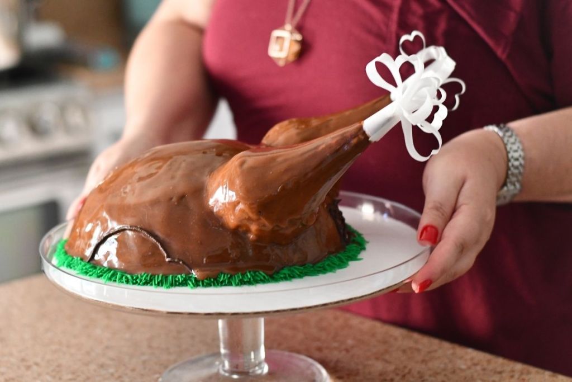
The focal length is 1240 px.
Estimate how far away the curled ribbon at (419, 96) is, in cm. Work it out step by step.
Edges: (419, 30), (373, 142)
Real size ≈ 8.2 cm
Size in the image = √((419 − 373)² + (142 − 30)²) = 121 px
Distance from the camera = focal length × real size / size in the image = 1240 × 8.2 / 121 = 84.0 cm
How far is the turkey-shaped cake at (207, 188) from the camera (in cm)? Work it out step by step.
Edges: (65, 247), (388, 97)
Real size ≈ 25.4 cm
Size in the image = √((388 − 65)² + (247 − 97)²) = 356 px
Distance from the camera = focal length × real size / size in the image = 1240 × 25.4 / 356 = 88.5 cm
